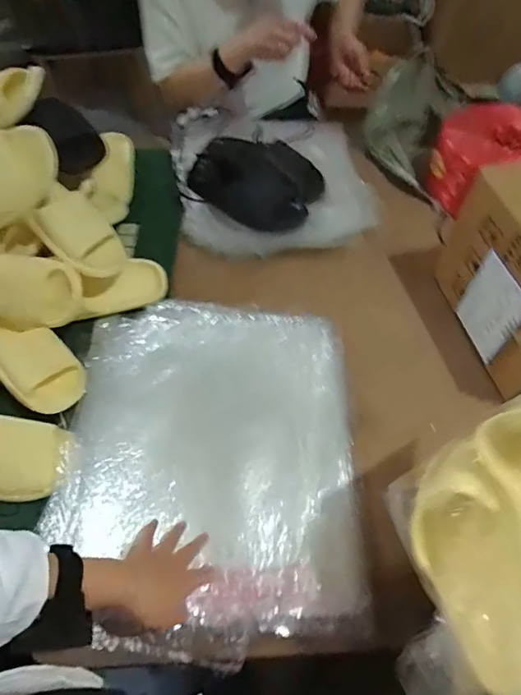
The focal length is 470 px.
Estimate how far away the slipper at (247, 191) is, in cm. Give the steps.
Opposite edges: (200, 152), (308, 215)
True size across the view ≈ 23.7 cm
Size in the image = √((308 − 200)² + (215 − 152)²) = 125 px
Depth = focal length × true size / size in the image = 470 × 23.7 / 125 = 89.1 cm
